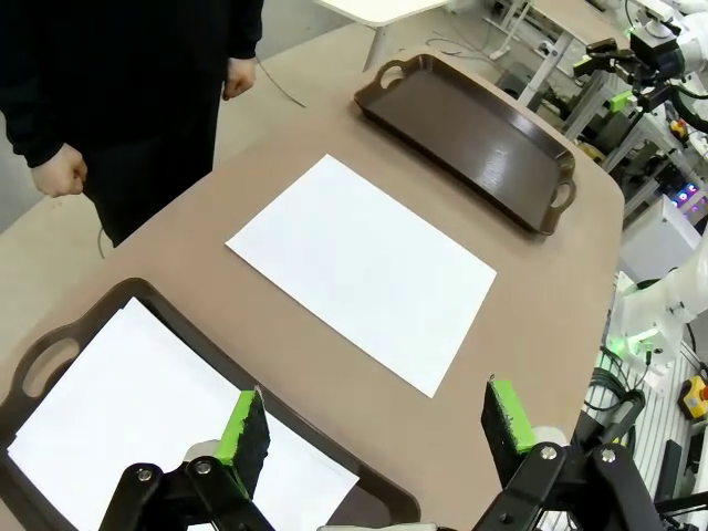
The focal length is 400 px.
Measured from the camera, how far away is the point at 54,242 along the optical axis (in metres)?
1.289

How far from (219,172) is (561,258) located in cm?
54.3

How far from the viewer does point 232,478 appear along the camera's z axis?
8.9 cm

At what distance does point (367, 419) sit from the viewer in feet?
1.330

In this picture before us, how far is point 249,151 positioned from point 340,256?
0.677ft

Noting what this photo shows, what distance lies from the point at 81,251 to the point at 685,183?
2865 millimetres

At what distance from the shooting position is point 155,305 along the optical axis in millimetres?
381

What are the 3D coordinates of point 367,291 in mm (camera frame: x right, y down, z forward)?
(12, 11, 475)

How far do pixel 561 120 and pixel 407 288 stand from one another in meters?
2.584

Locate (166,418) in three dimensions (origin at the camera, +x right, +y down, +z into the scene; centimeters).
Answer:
(-18.8, 13.3, 34.5)

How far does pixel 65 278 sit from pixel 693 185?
2.957 metres

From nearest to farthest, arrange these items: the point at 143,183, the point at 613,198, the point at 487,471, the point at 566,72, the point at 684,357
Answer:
the point at 487,471, the point at 143,183, the point at 613,198, the point at 684,357, the point at 566,72

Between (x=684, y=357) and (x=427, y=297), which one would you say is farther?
(x=684, y=357)

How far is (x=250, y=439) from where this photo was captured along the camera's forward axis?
0.386ft

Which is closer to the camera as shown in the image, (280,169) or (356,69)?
(280,169)

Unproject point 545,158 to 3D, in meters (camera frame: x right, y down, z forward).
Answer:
(0.374, -0.247, 0.710)

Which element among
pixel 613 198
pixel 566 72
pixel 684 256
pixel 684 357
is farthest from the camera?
pixel 566 72

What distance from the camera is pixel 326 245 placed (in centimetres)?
49.0

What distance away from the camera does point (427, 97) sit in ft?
2.261

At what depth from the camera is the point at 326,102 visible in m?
0.620

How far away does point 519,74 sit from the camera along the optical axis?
2387 millimetres

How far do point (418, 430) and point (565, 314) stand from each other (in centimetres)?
30.7

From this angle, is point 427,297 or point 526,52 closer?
point 427,297
